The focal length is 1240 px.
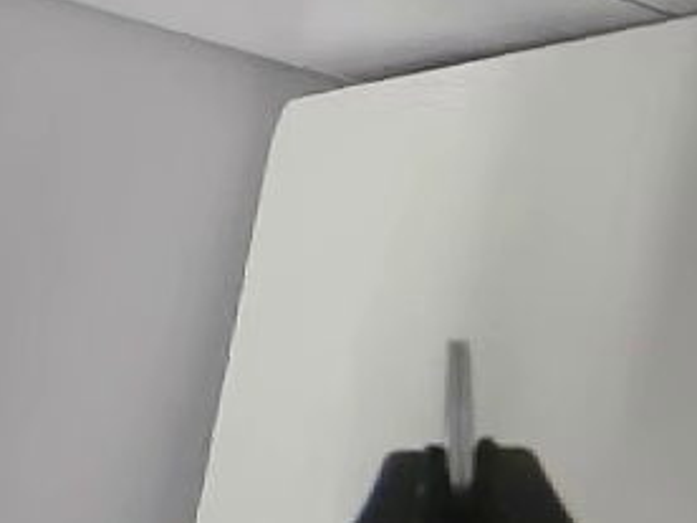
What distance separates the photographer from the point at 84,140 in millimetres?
806

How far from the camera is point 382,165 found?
618mm

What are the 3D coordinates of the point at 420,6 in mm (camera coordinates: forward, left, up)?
(508, -30, 105)

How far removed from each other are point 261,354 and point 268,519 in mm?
106

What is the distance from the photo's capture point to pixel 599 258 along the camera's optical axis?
1.358 feet

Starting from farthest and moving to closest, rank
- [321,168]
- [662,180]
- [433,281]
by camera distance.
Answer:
1. [321,168]
2. [433,281]
3. [662,180]

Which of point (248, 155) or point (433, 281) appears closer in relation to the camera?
point (433, 281)

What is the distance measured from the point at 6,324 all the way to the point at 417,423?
14.61 inches

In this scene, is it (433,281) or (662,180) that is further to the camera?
(433,281)

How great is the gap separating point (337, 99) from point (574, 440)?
34.3 centimetres

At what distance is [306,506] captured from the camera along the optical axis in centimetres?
63.1

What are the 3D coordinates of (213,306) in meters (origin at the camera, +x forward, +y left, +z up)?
(0.856, 0.091, -0.031)

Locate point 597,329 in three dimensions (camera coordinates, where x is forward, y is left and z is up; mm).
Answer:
(406, -83, -23)

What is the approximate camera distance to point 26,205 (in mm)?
799

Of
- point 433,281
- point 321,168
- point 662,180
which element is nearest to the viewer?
point 662,180

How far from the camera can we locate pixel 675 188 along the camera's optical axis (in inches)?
14.89

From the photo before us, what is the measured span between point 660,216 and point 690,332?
0.043 meters

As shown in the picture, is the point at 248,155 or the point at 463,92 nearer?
the point at 463,92

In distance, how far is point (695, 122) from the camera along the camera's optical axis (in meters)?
0.374

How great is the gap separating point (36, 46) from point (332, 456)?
1.110 feet

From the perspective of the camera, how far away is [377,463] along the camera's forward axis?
0.559 m

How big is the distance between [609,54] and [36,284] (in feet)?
1.583

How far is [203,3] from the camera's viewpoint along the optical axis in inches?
25.67
